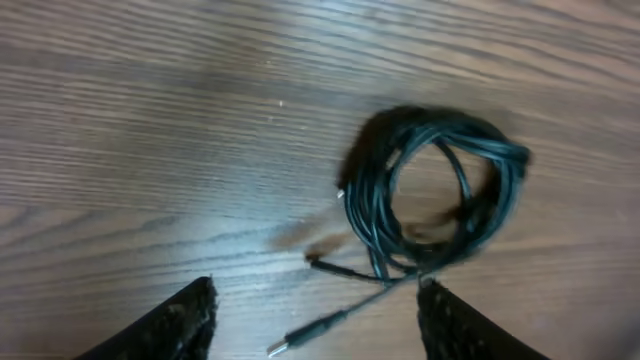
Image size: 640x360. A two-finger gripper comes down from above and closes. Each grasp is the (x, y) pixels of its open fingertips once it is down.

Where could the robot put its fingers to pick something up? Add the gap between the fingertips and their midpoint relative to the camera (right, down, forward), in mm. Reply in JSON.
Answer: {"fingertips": [[341, 159], [405, 185]], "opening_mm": 48, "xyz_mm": [34, -5, 209]}

